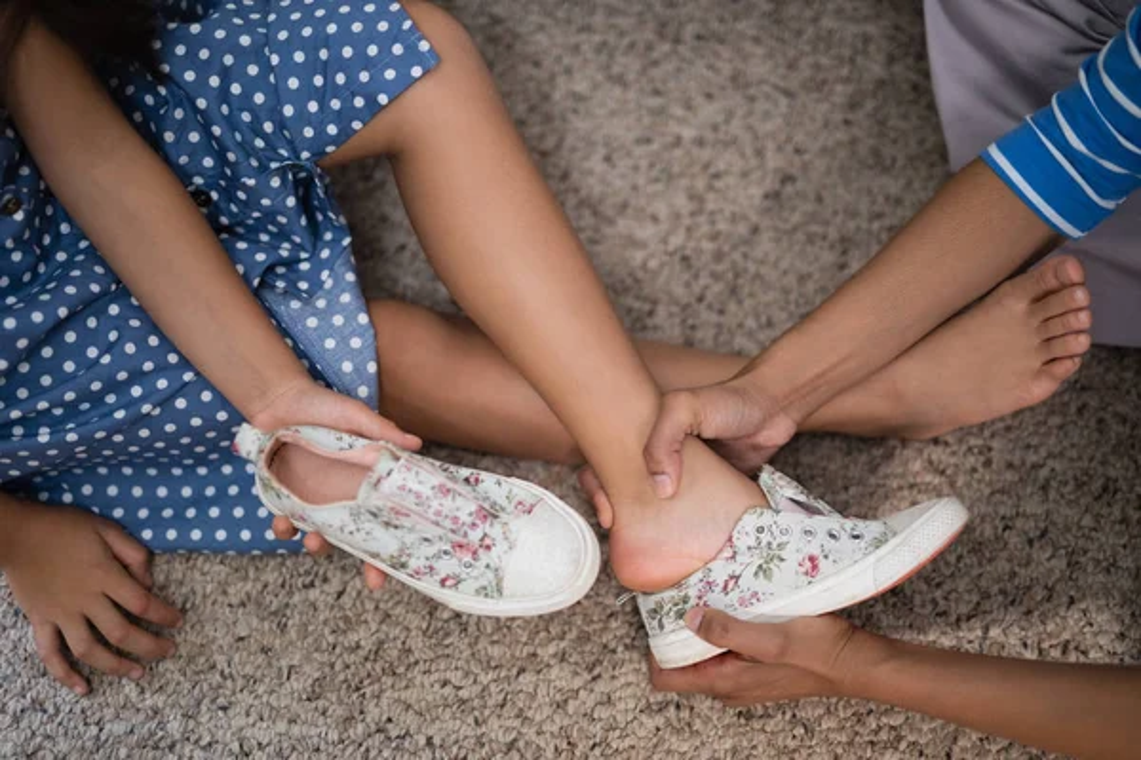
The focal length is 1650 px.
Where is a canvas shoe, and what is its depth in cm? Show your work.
Location: (440, 525)
Edge pixels: (234, 449), (592, 582)
Span in pixels = √((592 - 234)² + (582 - 449)²) = 382 px
Actual span ≈ 21.5 cm
Depth = focal length × actual span / span in pixels = 1650 × 21.5 / 382 = 92.9 cm
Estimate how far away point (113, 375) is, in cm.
95.3
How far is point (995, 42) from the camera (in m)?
1.060
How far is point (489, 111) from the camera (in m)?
0.959
